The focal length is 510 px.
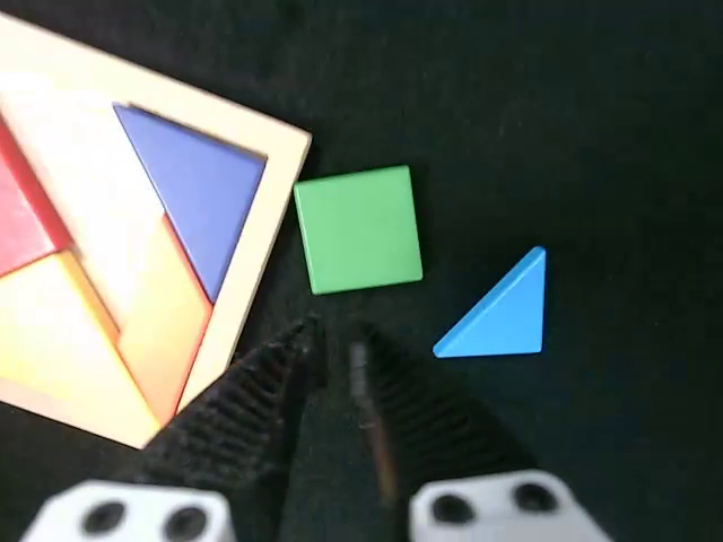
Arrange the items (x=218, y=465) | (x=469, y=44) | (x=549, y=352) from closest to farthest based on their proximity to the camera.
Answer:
1. (x=218, y=465)
2. (x=469, y=44)
3. (x=549, y=352)

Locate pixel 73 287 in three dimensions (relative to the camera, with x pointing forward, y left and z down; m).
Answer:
(0.166, 0.090, 0.008)

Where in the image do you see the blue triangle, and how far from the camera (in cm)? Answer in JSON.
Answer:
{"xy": [497, 311], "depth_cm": 16.2}

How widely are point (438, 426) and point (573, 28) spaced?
0.405 feet

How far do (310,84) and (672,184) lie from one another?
11.7 cm

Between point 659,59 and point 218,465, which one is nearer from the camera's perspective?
point 218,465

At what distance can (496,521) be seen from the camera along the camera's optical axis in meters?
0.07

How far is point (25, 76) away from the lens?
15.2 centimetres

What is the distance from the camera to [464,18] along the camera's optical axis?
0.15 meters

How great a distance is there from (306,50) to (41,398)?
0.474 feet

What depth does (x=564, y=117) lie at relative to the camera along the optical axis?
0.16 metres

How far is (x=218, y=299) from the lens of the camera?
0.16 meters

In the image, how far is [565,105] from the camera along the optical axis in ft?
0.51

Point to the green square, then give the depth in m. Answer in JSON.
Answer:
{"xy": [359, 229], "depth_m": 0.155}

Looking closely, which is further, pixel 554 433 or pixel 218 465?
pixel 554 433

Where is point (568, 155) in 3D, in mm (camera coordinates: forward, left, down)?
(159, -66, -33)

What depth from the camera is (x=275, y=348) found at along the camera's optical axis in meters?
0.12

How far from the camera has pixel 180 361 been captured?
0.17 meters

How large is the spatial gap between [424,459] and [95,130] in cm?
13.5
